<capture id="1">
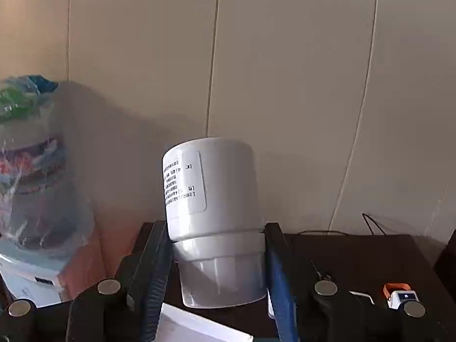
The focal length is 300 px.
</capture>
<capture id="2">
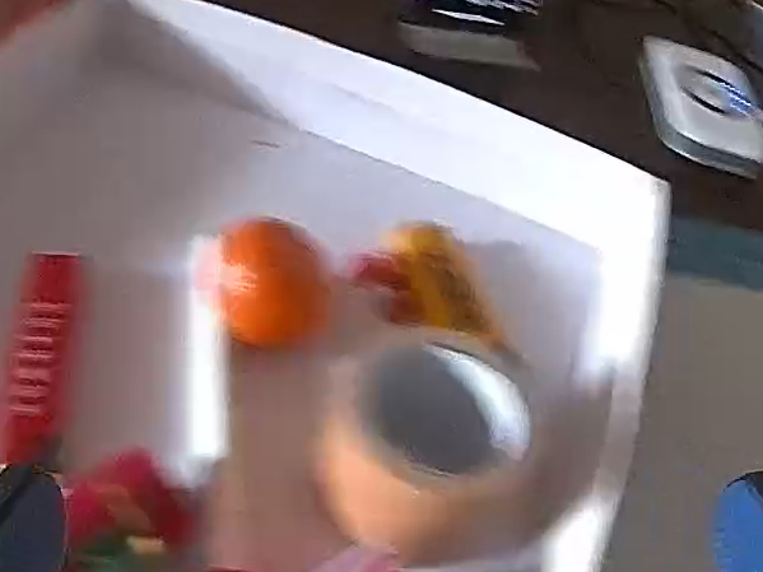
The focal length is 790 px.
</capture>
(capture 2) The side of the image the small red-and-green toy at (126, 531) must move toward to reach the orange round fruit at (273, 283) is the right.
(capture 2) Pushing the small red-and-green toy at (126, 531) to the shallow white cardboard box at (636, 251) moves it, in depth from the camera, farther
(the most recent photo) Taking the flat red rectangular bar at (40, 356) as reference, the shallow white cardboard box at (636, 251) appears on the right side in the photo.
